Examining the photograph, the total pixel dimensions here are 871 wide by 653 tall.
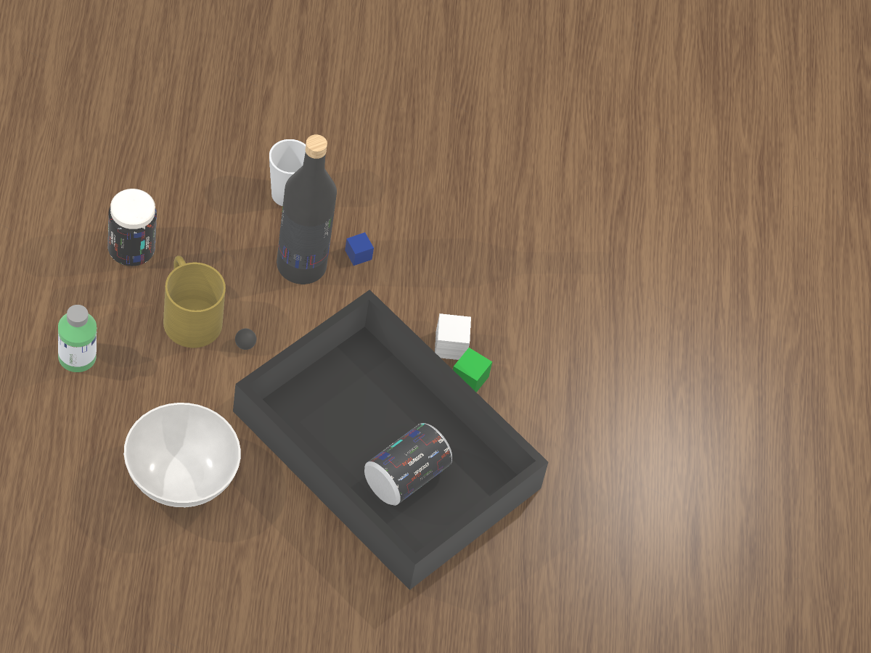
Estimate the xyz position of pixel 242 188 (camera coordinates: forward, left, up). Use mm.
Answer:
(4280, 296, 212)

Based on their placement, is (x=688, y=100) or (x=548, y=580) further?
(x=688, y=100)

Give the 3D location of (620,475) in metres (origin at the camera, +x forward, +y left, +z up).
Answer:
(4.071, -0.270, -0.217)

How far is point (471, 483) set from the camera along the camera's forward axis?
4032 millimetres

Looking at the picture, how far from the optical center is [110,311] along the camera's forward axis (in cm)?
413.0

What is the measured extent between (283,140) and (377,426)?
47.5 centimetres

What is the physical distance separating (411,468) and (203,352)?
0.38m

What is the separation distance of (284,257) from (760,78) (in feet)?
2.89

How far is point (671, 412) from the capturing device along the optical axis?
13.585 feet

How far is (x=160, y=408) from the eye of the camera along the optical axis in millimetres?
3974

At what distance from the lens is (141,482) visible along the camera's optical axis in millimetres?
3951

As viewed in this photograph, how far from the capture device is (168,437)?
400.3 centimetres

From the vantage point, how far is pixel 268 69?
441.3 centimetres

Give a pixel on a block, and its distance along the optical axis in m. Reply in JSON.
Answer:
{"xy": [452, 336], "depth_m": 4.116}

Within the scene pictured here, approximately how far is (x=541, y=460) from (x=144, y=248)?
67.7 centimetres

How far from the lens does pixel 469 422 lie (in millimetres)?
4073

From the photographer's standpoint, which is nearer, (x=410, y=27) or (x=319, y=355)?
(x=319, y=355)

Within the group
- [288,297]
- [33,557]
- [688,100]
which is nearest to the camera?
[33,557]

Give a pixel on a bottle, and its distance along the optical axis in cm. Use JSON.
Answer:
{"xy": [77, 339], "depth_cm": 399.9}
